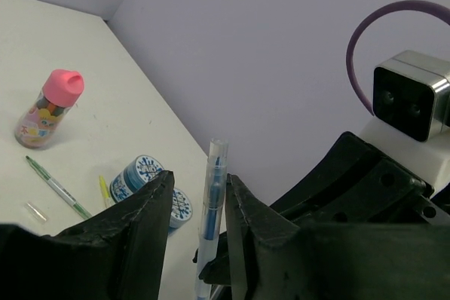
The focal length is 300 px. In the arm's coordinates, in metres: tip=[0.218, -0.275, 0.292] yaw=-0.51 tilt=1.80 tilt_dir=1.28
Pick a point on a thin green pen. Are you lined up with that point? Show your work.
Thin green pen: pixel (59, 187)
Where the gripper would land if lowered vertically: below the image
Offset right in the image ~ -0.030 m
Offset up in the image ~ 0.194 m
Image right, in the arm's axes = (cos(yaw), sin(yaw)) = (cos(-0.51), sin(-0.51)) = (0.873, -0.488)
Image up, in the arm's axes = (-sin(yaw), cos(yaw)) = (0.488, 0.873)
Move = offset right * image right + offset up * image up = -0.030 * (0.873, -0.488) + 0.194 * (0.488, 0.873) = (0.068, 0.184) m
Goal = tip + move = (0.218, -0.275) + (0.068, 0.184) = (0.286, -0.091) m
Length of the move = sqrt(0.068**2 + 0.184**2) = 0.196 m
Lined up (within 0.02 m)? 0.196 >= 0.02, so no
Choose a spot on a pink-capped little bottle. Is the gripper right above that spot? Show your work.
Pink-capped little bottle: pixel (47, 109)
Where the gripper would land if lowered vertically: below the image
Offset right in the image ~ -0.101 m
Offset up in the image ~ 0.225 m
Image right, in the arm's axes = (cos(yaw), sin(yaw)) = (cos(-0.51), sin(-0.51)) = (0.873, -0.488)
Image up, in the arm's axes = (-sin(yaw), cos(yaw)) = (0.488, 0.873)
Move = offset right * image right + offset up * image up = -0.101 * (0.873, -0.488) + 0.225 * (0.488, 0.873) = (0.022, 0.246) m
Goal = tip + move = (0.218, -0.275) + (0.022, 0.246) = (0.240, -0.029) m
Length of the move = sqrt(0.022**2 + 0.246**2) = 0.247 m
Lined up (within 0.02 m)? 0.247 >= 0.02, so no
